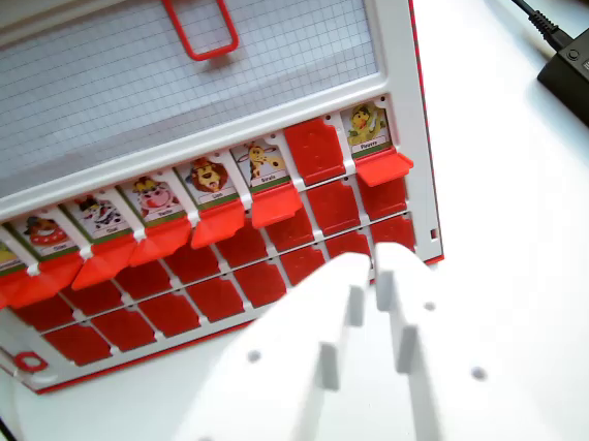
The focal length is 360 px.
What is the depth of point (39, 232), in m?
0.194
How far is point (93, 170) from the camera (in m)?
0.176
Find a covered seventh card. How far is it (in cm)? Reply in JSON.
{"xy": [312, 149], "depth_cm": 19.3}
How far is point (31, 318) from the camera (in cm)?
21.4
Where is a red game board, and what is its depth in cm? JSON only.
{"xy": [398, 102], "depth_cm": 18.8}
